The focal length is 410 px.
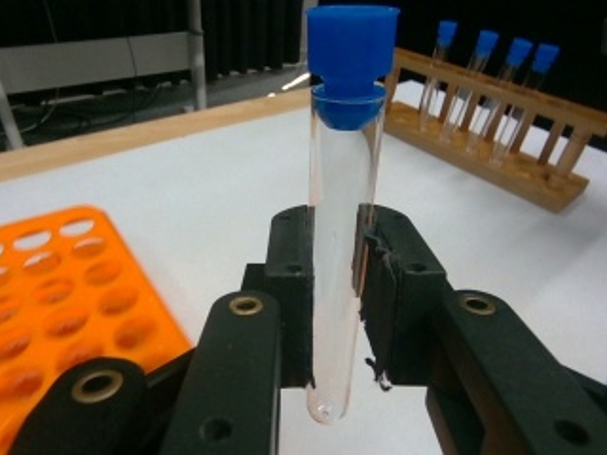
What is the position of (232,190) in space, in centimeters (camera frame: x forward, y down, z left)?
(36.0, -3.2, 6.2)

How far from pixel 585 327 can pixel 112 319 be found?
0.284 meters

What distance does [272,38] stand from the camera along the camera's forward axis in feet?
8.252

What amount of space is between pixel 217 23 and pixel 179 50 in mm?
602

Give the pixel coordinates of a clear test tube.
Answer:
(344, 190)

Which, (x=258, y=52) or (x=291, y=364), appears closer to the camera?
(x=291, y=364)

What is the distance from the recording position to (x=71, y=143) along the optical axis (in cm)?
44.3

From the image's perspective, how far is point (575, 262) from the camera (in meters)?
0.323

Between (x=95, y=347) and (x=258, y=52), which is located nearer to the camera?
(x=95, y=347)

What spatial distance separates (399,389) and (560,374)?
0.177 m

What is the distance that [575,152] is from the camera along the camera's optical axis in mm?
363

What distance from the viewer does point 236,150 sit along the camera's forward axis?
0.419 meters

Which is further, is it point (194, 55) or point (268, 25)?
point (268, 25)

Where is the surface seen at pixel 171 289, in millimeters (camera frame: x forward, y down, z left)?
(262, 39, 84)

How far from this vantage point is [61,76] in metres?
1.506

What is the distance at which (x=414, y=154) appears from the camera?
1.477ft

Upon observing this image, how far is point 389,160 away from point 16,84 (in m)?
1.547

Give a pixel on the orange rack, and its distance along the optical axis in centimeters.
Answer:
(10, 313), 17.8 centimeters

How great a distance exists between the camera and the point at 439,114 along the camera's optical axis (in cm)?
54.4

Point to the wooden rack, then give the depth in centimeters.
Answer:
[503,162], 42.3 centimeters
